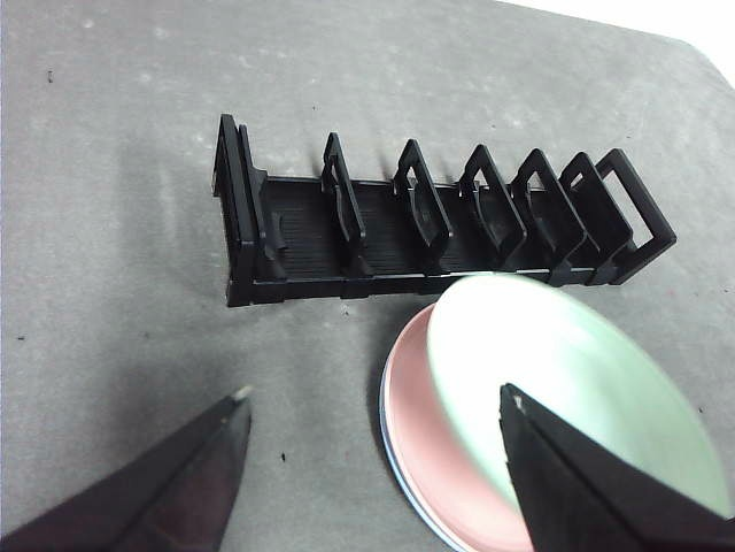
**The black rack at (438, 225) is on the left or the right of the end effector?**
Right.

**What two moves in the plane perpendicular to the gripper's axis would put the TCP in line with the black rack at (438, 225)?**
Right: 4.7 centimeters and down: 3.4 centimeters.

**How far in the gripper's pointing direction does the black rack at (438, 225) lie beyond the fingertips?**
About 28.9 centimeters.

